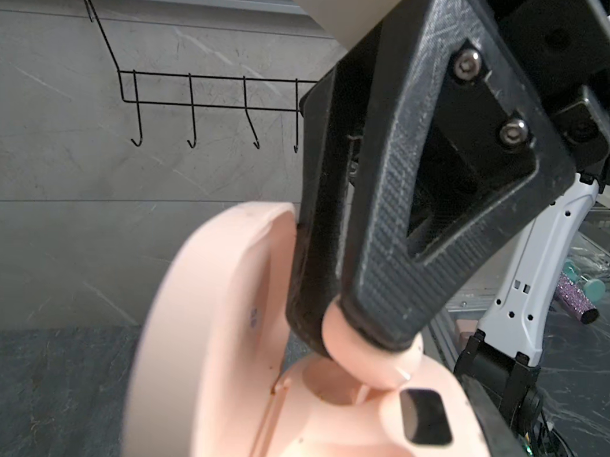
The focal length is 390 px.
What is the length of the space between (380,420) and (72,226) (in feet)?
2.429

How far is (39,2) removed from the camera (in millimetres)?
572

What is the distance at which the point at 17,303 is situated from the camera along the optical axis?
761mm

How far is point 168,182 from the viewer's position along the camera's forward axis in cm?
67.6

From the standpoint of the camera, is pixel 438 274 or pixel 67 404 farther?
pixel 67 404

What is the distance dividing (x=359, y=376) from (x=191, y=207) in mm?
651

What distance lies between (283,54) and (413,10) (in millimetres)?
553

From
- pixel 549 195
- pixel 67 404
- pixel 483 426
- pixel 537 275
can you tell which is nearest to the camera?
pixel 483 426

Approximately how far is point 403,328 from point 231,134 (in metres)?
0.609

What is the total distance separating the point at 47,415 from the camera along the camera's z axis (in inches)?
22.03

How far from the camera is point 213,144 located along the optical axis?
650 mm

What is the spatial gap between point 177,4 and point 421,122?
600 millimetres

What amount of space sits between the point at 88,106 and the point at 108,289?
0.295m

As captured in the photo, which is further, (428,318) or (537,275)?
(537,275)

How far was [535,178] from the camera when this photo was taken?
0.091 metres

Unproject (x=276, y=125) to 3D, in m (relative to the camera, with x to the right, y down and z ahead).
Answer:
(-0.042, -0.160, 0.638)

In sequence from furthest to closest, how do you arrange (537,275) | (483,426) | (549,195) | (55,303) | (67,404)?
1. (55,303)
2. (67,404)
3. (537,275)
4. (549,195)
5. (483,426)

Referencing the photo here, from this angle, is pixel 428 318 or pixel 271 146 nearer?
pixel 428 318

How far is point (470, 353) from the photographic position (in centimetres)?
40.7

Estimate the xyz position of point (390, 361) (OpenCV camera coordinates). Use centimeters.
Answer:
(1.7, 2.3, 7.3)

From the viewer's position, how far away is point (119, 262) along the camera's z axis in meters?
0.733

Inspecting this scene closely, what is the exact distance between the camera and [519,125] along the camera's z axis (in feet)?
0.294

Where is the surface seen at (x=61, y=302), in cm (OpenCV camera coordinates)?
(-40.4, 11.3, 76.2)
